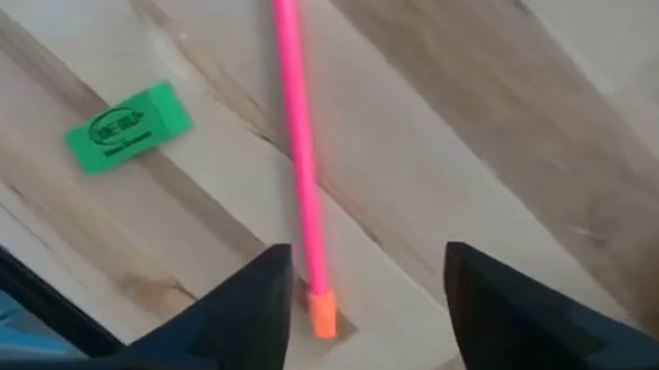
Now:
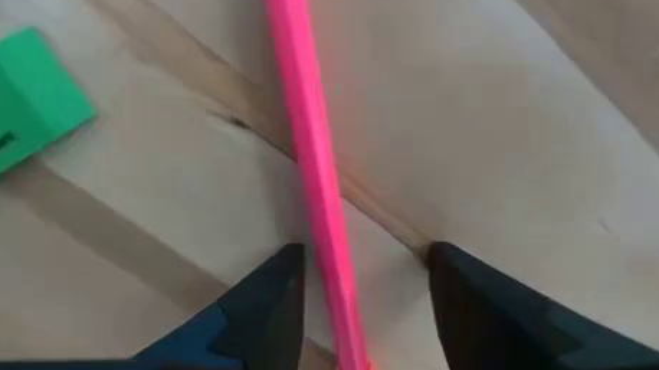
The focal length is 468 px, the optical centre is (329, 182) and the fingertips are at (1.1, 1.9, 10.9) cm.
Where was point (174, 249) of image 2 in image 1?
[227, 210]
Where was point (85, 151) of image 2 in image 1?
[183, 146]
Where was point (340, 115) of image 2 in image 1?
[320, 141]
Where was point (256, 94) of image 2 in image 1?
[276, 124]
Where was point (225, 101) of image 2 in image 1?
[259, 126]
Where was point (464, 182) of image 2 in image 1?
[390, 187]
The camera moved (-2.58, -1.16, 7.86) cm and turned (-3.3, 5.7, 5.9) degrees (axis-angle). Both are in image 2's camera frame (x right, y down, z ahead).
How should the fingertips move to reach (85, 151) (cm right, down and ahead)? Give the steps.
In image 1: (183, 146)
Lens distortion: small
Without the rotation = (183, 146) rotated by (3.3, -5.7, -5.9) degrees = (125, 135)
Disparity in x = 125 - 85 = 40 px
Pixels from centre = 125 - 329 = -204 px
Depth = (focal length * move right - pixels from centre * move ahead) / disparity = (468 * (-2.58) - (-204) * 7.86) / 40 = (-1207.44 - (-1603.44)) / 40 = 396 / 40 = 9.9 cm
Right of the camera = (x - centre x) * depth / focal length = (85 - 329) * 9.9 / 468 = -5.2 cm
Down from the camera = (y - centre y) * depth / focal length = (151 - 182) * 9.9 / 468 = -0.7 cm
Offset = (right, down, depth) - fingertips = (-5.2, -0.7, 9.9) - (1.1, 1.9, 10.9) = (-6.3, -2.6, -1.0) cm
Between the fingers? no
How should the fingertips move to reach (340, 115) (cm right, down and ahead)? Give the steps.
In image 1: (320, 141)
Lens distortion: small
Without the rotation = (320, 141) rotated by (3.3, -5.7, -5.9) degrees = (267, 117)
Disparity in x = 267 - 340 = -73 px
Pixels from centre = 267 - 329 = -62 px
Depth = (focal length * move right - pixels from centre * move ahead) / disparity = (468 * (-2.58) - (-62) * 7.86) / (-73) = (-1207.44 - (-487.32)) / (-73) = -720.12 / (-73) = 9.9 cm
Right of the camera = (x - centre x) * depth / focal length = (340 - 329) * 9.9 / 468 = 0.2 cm
Down from the camera = (y - centre y) * depth / focal length = (115 - 182) * 9.9 / 468 = -1.4 cm
Offset = (right, down, depth) - fingertips = (0.2, -1.4, 9.9) - (1.1, 1.9, 10.9) = (-0.9, -3.3, -1.0) cm
Between the fingers? no
